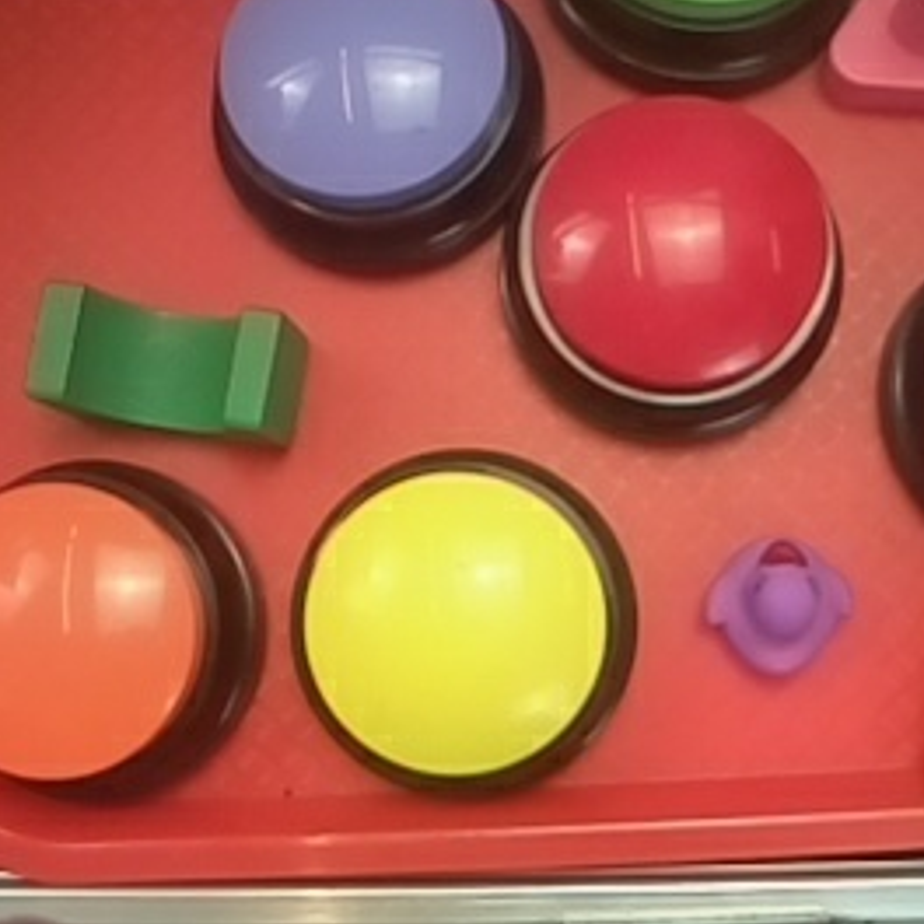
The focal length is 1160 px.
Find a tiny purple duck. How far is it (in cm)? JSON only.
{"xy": [778, 603], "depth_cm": 27.8}
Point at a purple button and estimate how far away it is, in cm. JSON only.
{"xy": [365, 71], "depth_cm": 27.0}
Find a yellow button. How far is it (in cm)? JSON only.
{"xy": [460, 610], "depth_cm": 26.6}
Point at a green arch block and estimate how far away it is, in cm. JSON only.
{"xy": [166, 362], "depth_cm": 28.4}
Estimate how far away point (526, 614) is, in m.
0.27
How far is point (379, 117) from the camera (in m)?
0.27
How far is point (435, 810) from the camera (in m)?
0.29
